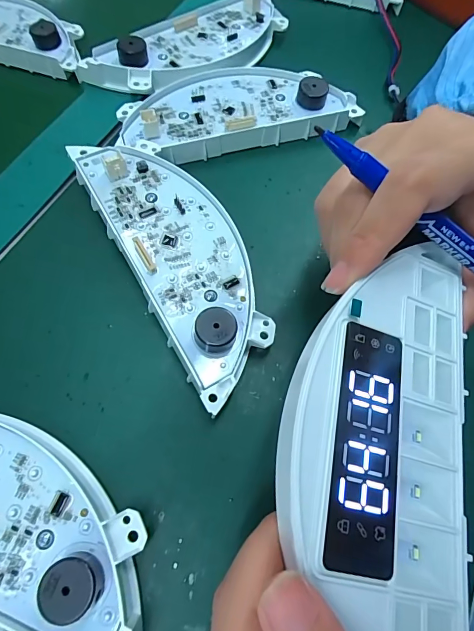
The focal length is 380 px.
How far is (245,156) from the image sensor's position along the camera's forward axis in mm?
272

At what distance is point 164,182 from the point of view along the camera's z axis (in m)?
0.231

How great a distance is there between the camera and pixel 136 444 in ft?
0.614

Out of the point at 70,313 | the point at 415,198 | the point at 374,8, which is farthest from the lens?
the point at 374,8

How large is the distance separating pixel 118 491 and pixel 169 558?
37 mm

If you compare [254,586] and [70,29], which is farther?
[70,29]

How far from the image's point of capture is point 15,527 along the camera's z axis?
6.27 inches

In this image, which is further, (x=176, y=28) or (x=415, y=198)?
(x=176, y=28)

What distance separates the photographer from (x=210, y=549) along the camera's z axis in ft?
0.561

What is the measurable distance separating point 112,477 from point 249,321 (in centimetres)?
10.1

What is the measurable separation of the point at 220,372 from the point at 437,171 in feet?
0.410

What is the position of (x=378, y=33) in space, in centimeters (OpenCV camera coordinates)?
(13.0, -26.0, 34.9)

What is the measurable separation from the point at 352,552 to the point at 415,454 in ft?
0.155

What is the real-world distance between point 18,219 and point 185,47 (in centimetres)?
18.4

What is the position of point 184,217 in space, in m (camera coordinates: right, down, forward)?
(-0.031, -0.058, 0.223)

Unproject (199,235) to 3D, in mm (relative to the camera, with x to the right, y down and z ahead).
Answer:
(-22, -46, 219)

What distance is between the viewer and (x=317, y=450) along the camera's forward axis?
0.381ft

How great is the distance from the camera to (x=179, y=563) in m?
0.168

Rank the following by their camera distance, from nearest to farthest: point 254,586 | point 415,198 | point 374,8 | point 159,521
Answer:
point 254,586
point 415,198
point 159,521
point 374,8

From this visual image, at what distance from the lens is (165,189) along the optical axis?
22.9cm

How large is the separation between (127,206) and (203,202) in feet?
0.146

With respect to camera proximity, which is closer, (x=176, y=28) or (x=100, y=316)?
(x=100, y=316)

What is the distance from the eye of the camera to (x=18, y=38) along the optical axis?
1.049ft
